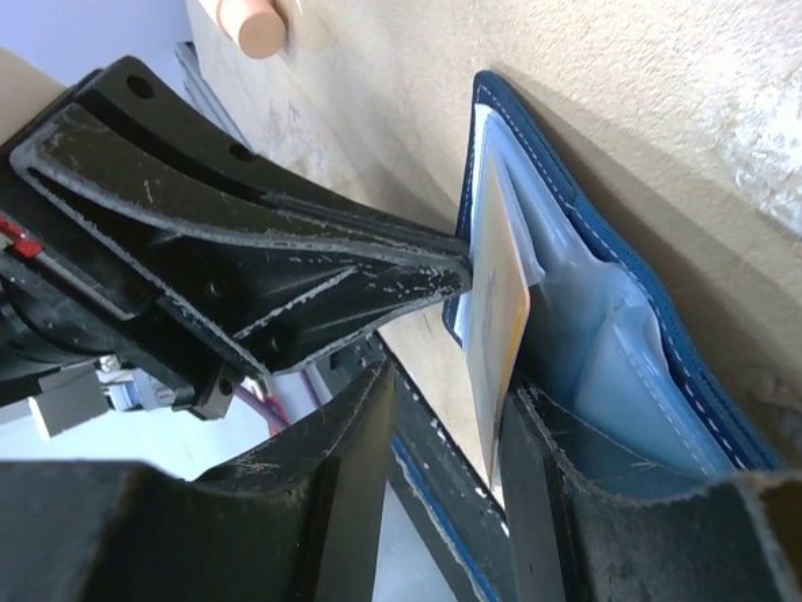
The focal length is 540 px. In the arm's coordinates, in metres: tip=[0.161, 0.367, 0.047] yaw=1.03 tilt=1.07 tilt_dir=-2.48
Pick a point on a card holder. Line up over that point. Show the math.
Card holder: pixel (608, 349)
Going straight down, the gripper lands at: (484, 355)
Error right in the picture ≈ 0.040 m
Error up in the picture ≈ 0.026 m
Picture right, in the arm's axes = (cos(yaw), sin(yaw)) = (cos(1.03), sin(1.03)) = (0.515, 0.857)
Picture up, in the arm's axes = (-sin(yaw), cos(yaw)) = (-0.857, 0.515)
Move = error right × picture right + error up × picture up = 0.040 × (0.515, 0.857) + 0.026 × (-0.857, 0.515) = (-0.002, 0.048) m
Goal = tip + move = (0.161, 0.367) + (-0.002, 0.048) = (0.159, 0.415) m
Distance to move = √((-0.002)² + 0.048²) = 0.048 m
Already lined up (within 0.02 m)? 0.048 ≥ 0.02, so no
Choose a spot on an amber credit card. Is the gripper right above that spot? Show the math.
Amber credit card: pixel (499, 292)
Going straight down, the gripper lands at: (484, 355)
Error right in the picture ≈ 0.008 m
Error up in the picture ≈ 0.026 m
Picture right, in the arm's axes = (cos(yaw), sin(yaw)) = (cos(1.03), sin(1.03)) = (0.515, 0.857)
Picture up, in the arm's axes = (-sin(yaw), cos(yaw)) = (-0.857, 0.515)
Move = error right × picture right + error up × picture up = 0.008 × (0.515, 0.857) + 0.026 × (-0.857, 0.515) = (-0.018, 0.020) m
Goal = tip + move = (0.161, 0.367) + (-0.018, 0.020) = (0.143, 0.387) m
Distance to move = √((-0.018)² + 0.020²) = 0.027 m
Lined up (within 0.02 m)? 0.027 ≥ 0.02, so no
